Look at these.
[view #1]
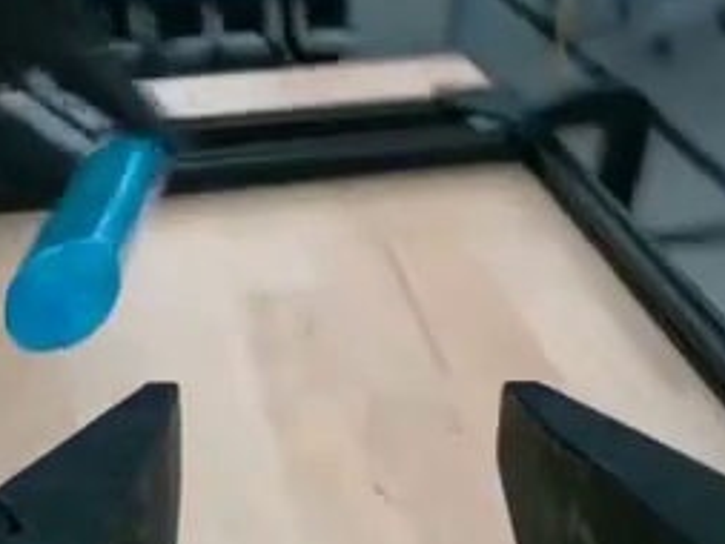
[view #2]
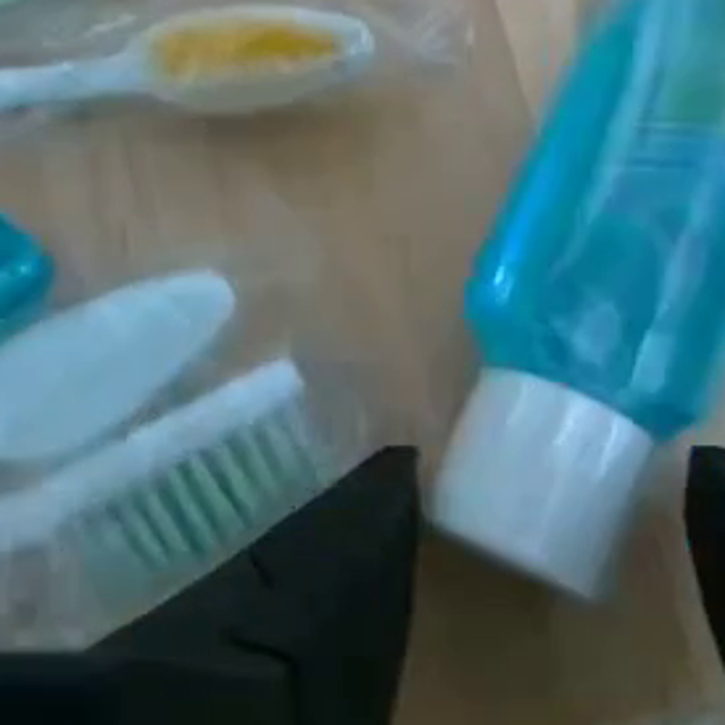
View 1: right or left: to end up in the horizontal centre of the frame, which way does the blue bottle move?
right
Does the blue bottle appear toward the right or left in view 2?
right
